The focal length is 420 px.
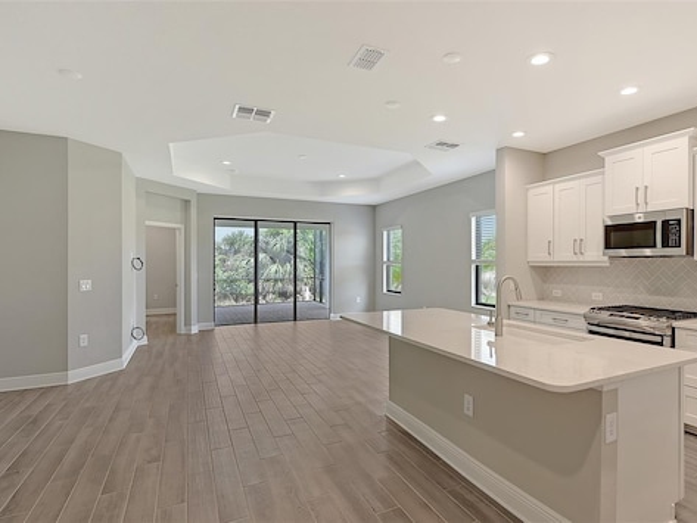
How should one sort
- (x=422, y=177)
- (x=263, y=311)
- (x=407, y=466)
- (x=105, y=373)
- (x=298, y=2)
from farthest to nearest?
(x=263, y=311)
(x=422, y=177)
(x=105, y=373)
(x=407, y=466)
(x=298, y=2)

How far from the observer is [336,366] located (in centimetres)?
531

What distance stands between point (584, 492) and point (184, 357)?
17.8ft

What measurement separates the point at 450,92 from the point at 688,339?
2.65 meters

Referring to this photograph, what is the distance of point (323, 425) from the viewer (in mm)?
3427

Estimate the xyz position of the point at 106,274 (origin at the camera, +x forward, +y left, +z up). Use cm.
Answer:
(528, 284, -16)

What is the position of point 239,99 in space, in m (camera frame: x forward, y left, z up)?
(3.58, 0.89, 1.35)

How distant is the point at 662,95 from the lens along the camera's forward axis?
3.15 m

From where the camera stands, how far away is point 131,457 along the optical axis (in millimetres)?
3016

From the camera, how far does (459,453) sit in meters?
2.58

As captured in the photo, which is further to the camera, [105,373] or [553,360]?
[105,373]

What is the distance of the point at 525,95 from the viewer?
3258 millimetres

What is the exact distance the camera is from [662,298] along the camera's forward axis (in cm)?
363

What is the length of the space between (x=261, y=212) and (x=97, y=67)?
6.04 m

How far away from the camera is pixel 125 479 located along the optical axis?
2.72 metres

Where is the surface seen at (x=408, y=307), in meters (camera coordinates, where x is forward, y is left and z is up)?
(8.37, -1.25, -0.92)

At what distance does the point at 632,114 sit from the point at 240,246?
742cm

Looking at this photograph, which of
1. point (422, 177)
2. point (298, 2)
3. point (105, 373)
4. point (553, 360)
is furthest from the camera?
point (422, 177)

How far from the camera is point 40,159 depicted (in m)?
4.76

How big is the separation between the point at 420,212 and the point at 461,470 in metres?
5.92

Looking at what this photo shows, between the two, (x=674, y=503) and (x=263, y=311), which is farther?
(x=263, y=311)

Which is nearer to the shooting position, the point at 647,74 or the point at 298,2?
the point at 298,2

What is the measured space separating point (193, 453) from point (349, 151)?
14.8ft
